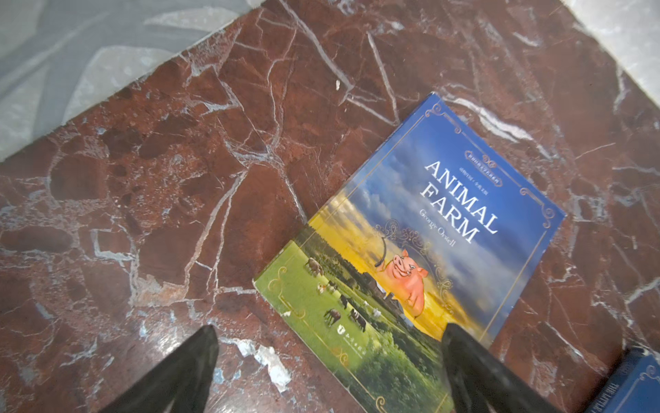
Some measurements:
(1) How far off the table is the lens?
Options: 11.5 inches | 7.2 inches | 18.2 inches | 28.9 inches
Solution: 7.2 inches
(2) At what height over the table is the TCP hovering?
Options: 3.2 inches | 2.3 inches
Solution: 3.2 inches
